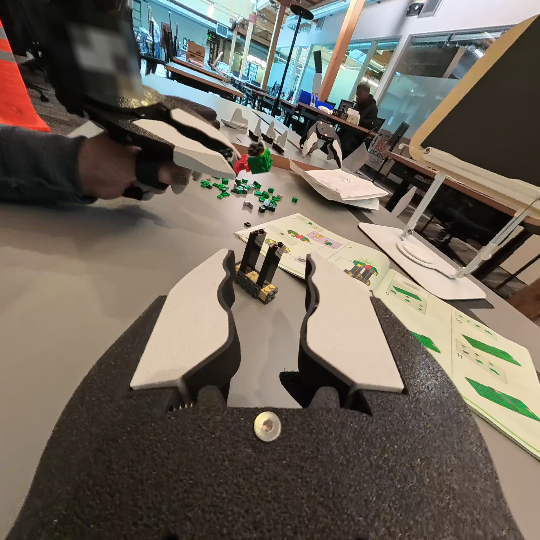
Prompt: How much farther from the camera is the white stand @ column 423, row 257 than the black two-pillar lego structure @ column 273, row 264 in inches?
Response: ~8.9 in

Prompt: How much farther from the camera is the booklet @ column 409, row 292 than the assembly @ column 258, row 160 in inches?
Response: ~4.9 in

Prompt: How much farther from the camera is the surface at column 339, row 57 than the surface at column 405, row 329 in inches?
Response: ~162.1 in

Prompt: How much farther from the camera is the surface at column 130, row 162 than the surface at column 426, row 435 in inches?
Response: ~6.8 in

Prompt: How much farther from the camera is the surface at column 477, row 109 than the surface at column 27, row 209 in inches?
Response: ~5.7 in

